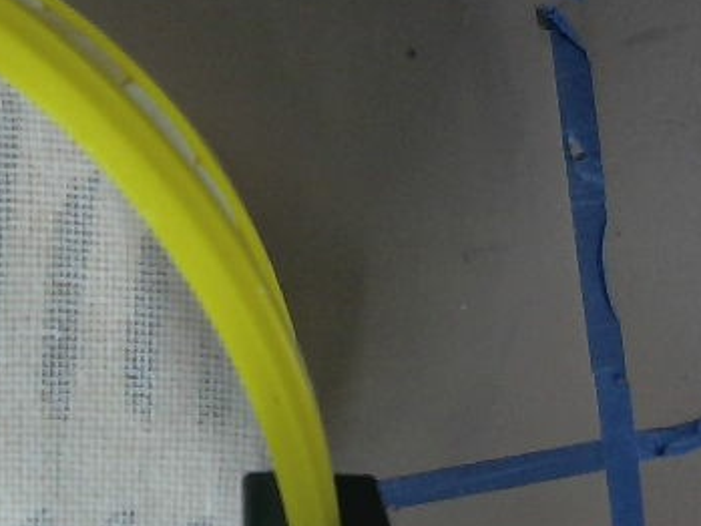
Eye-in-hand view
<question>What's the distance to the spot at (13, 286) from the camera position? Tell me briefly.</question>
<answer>Close to 14.8 centimetres.</answer>
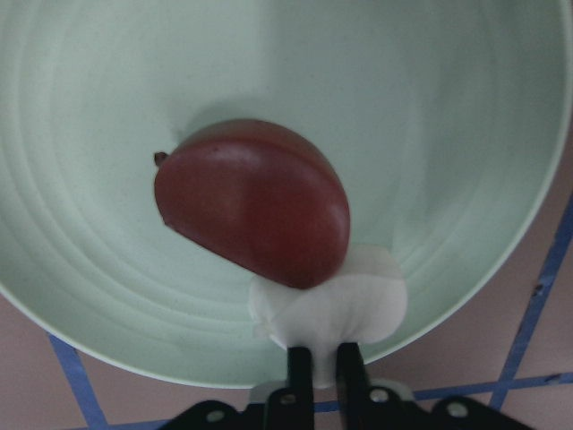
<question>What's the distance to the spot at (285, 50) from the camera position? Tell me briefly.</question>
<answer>Close to 13.2 centimetres.</answer>
